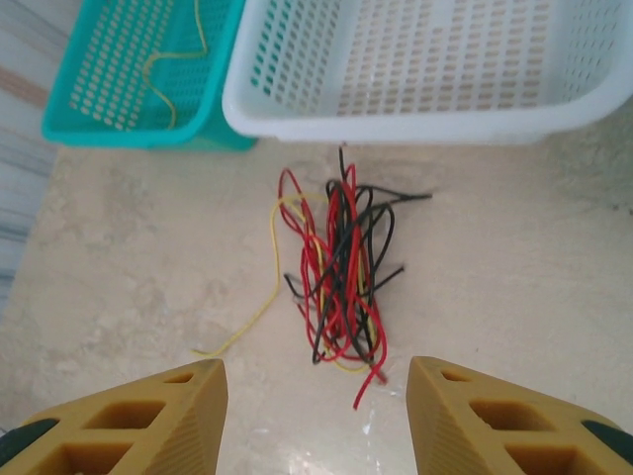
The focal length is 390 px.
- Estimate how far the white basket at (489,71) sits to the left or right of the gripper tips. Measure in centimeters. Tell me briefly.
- Roughly 13.8 centimetres right.
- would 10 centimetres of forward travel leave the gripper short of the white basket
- Yep.
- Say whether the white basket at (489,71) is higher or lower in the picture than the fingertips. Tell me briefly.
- The white basket at (489,71) is higher in the picture.
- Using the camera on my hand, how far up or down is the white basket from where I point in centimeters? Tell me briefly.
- 5.0 centimetres up in the wrist view.
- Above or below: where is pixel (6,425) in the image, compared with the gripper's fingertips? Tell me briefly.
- Pixel (6,425) appears below the gripper's fingertips in the image.
